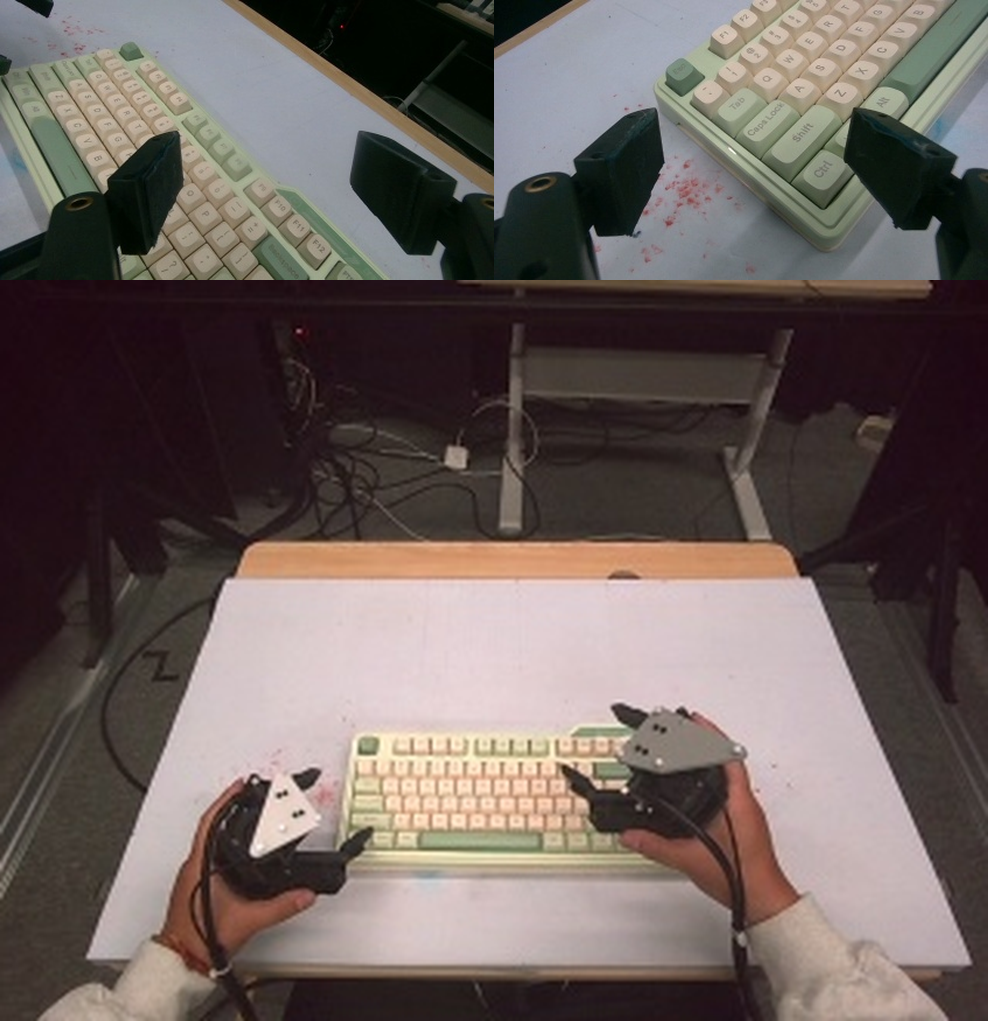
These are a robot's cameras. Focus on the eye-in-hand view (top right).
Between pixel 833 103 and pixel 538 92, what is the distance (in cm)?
27.0

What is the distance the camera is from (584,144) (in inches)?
7.49

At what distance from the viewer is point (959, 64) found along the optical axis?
131 mm

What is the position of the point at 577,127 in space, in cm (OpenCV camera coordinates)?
(-13.2, -1.0, 20.3)

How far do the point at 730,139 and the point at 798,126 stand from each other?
0.04 m

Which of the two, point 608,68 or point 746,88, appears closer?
point 746,88

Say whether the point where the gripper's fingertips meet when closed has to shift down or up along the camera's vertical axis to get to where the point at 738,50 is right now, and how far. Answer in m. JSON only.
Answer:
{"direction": "up", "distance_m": 0.054}

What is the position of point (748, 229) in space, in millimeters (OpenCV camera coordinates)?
(4, 46, 131)

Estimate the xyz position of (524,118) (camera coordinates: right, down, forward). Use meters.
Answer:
(-0.194, -0.020, 0.225)

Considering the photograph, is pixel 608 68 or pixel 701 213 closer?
pixel 701 213

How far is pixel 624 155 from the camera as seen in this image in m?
0.08

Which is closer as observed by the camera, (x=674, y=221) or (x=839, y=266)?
(x=839, y=266)

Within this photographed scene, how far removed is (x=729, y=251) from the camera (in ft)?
0.41

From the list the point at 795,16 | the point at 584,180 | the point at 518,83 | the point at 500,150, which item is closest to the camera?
the point at 584,180

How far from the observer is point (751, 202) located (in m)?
0.14

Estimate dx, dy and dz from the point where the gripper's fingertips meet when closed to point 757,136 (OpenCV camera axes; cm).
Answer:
(0.3, 0.3, 1.6)

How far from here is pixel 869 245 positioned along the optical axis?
0.376 ft

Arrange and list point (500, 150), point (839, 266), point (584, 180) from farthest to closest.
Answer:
point (500, 150) → point (839, 266) → point (584, 180)

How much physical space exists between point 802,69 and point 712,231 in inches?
4.08

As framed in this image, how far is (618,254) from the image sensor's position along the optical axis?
0.454ft

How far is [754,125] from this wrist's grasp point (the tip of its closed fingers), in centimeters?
2.0

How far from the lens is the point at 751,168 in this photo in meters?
0.12

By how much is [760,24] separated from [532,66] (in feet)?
0.86

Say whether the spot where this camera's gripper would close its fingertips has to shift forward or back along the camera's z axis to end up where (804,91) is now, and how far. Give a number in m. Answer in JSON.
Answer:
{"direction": "forward", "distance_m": 0.025}

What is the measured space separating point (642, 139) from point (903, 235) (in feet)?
0.39

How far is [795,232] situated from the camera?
0.12 metres

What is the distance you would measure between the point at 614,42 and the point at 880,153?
0.906ft
